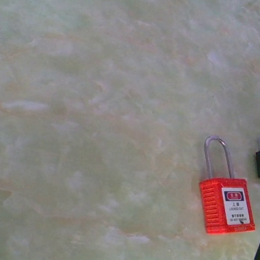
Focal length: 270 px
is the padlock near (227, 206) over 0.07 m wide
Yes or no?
no
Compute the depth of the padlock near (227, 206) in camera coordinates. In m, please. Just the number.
0.219
